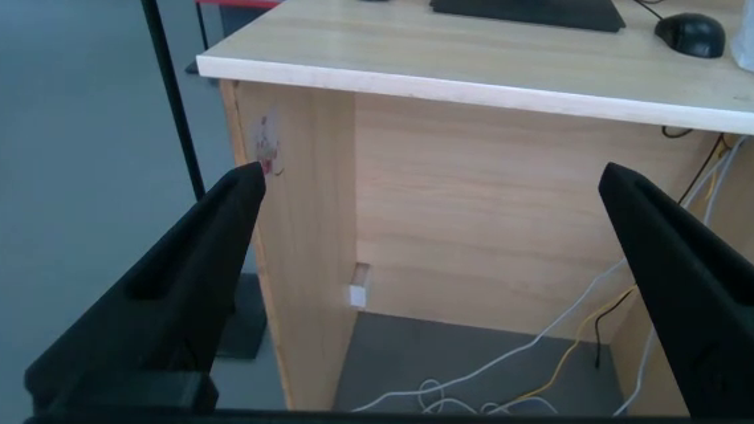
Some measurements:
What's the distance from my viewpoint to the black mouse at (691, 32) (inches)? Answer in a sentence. Along the camera's viewing axis, the black mouse at (691, 32) is 16.2 inches out.
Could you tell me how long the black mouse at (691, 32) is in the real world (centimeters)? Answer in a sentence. The overall length of the black mouse at (691, 32) works out to 6.5 centimeters.
